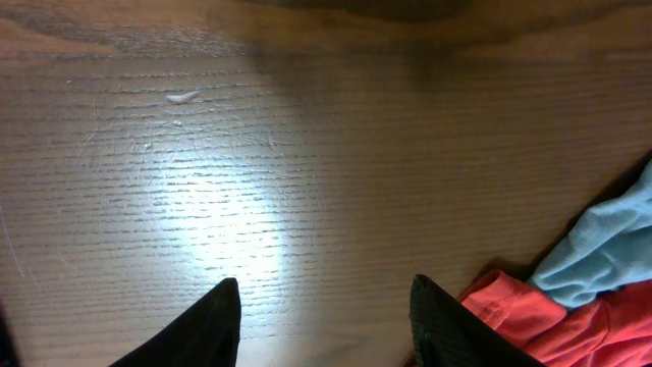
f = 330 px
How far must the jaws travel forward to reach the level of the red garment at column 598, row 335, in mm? approx. 75 millimetres
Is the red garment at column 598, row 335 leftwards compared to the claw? no
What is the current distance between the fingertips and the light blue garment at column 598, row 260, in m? approx. 0.193 metres
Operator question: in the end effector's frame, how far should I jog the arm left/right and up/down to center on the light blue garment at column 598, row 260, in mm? 164 millimetres to the right; 52 millimetres down
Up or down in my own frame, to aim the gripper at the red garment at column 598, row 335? down
